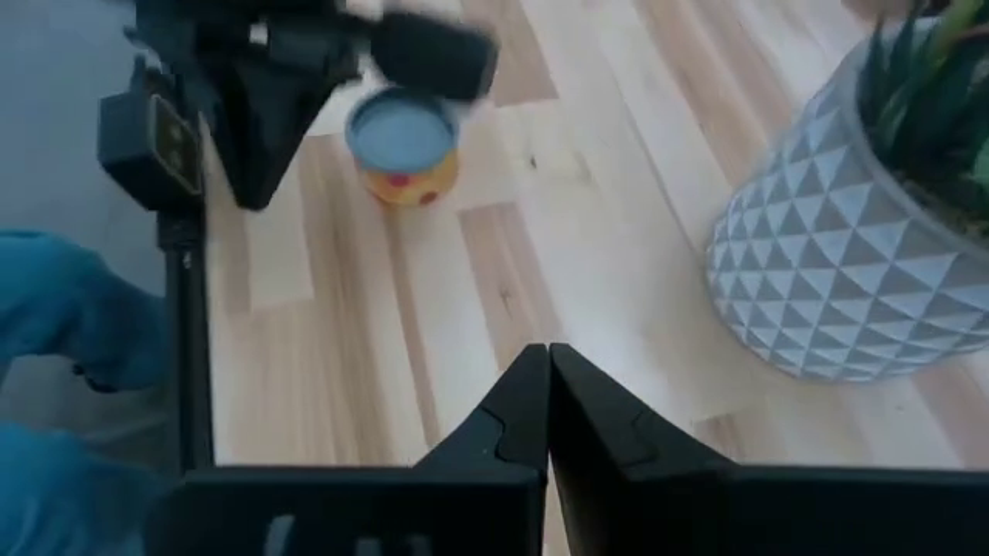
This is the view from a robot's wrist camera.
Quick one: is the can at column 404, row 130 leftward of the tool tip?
yes
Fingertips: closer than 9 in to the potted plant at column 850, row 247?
yes
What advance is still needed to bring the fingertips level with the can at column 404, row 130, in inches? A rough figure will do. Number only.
7
